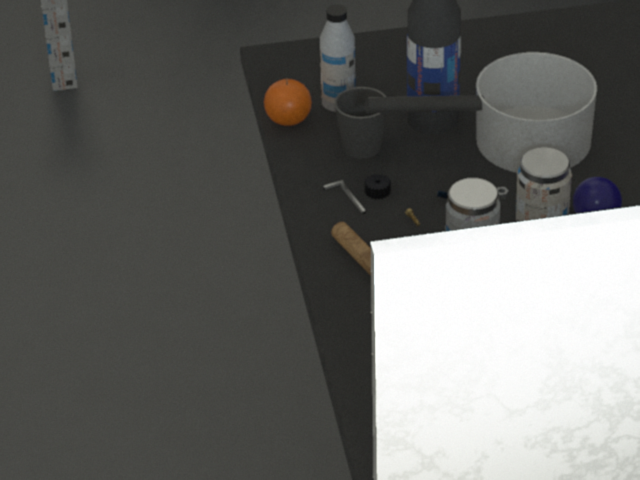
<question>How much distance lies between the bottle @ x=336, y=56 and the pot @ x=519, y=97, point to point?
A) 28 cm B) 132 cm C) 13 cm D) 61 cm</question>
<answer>A</answer>
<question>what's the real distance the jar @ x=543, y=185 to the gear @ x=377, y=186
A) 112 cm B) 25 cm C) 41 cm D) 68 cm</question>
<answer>B</answer>
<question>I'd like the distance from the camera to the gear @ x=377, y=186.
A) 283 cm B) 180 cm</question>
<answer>A</answer>
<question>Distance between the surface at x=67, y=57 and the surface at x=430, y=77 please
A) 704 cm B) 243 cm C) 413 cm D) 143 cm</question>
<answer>D</answer>
